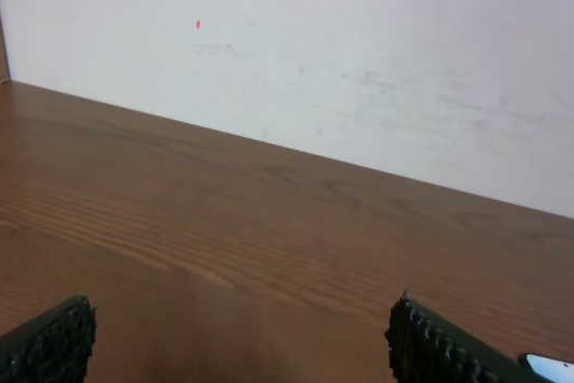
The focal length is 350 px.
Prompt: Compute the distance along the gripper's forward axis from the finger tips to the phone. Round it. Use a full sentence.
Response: To be level with the phone, the gripper must still advance 13 centimetres.

